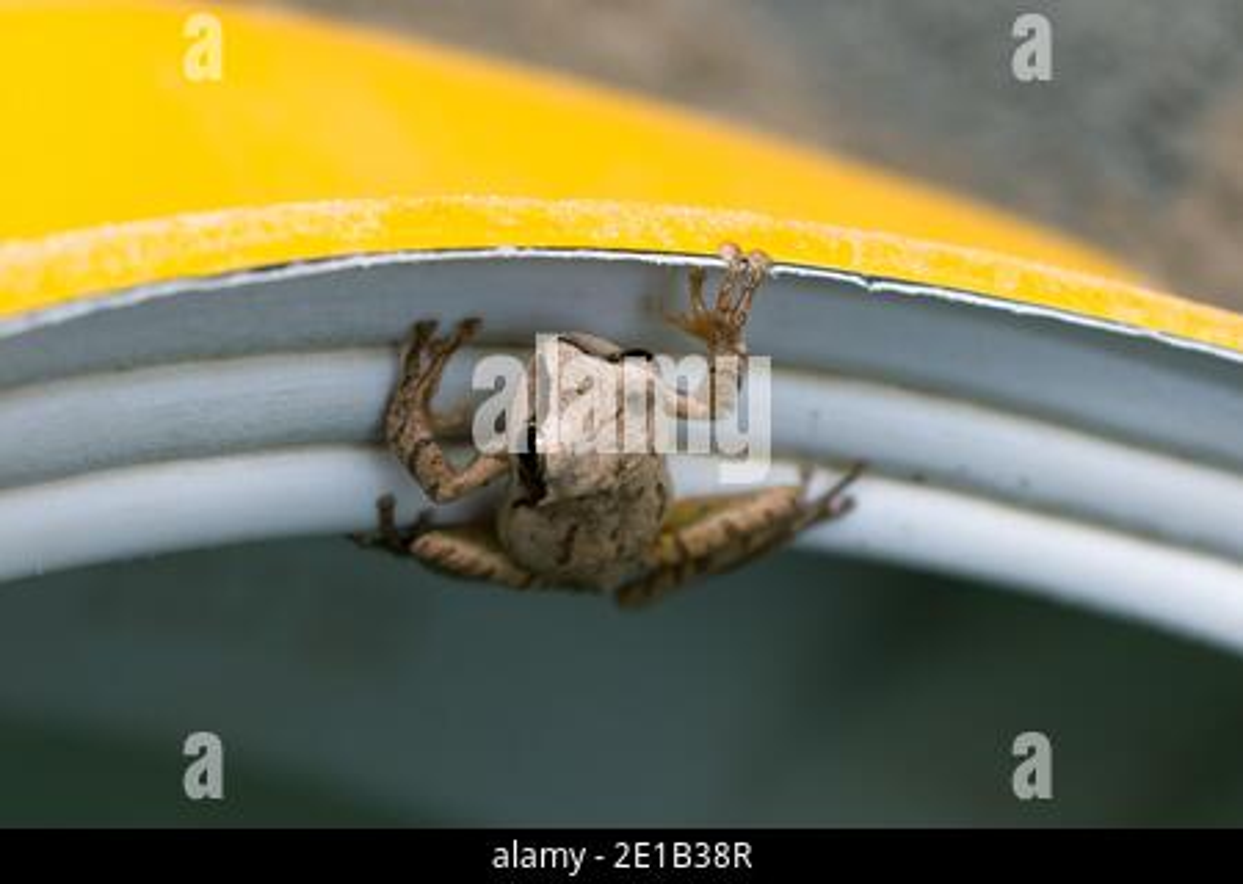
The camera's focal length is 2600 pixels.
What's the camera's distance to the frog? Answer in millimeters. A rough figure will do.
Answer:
172 mm
